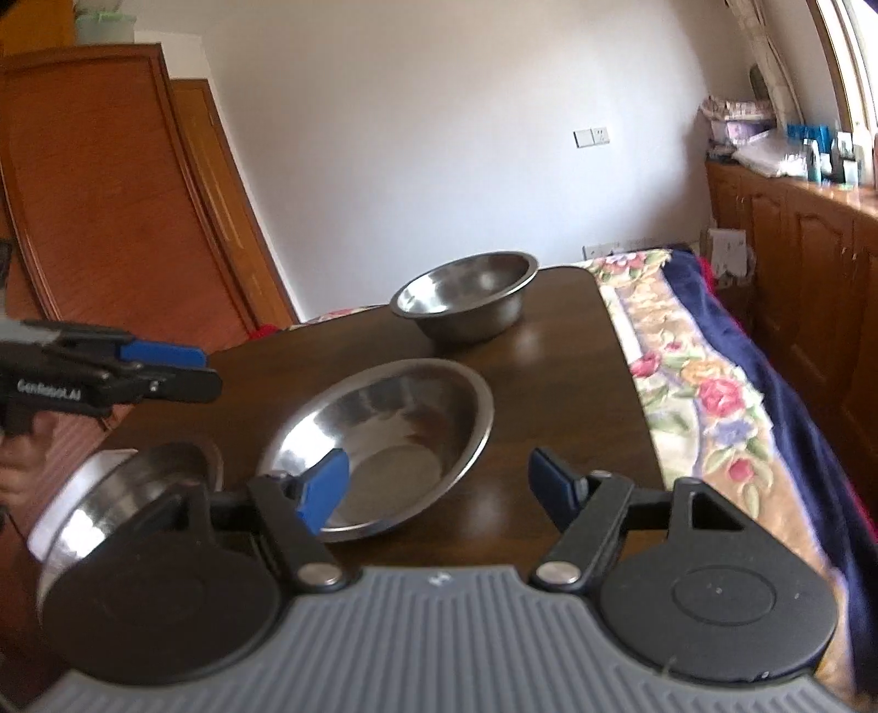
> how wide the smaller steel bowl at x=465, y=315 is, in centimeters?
9.1 centimeters
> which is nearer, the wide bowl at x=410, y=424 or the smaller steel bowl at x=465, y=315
the wide bowl
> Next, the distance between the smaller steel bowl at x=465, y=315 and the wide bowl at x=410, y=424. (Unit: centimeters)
10.0 centimeters
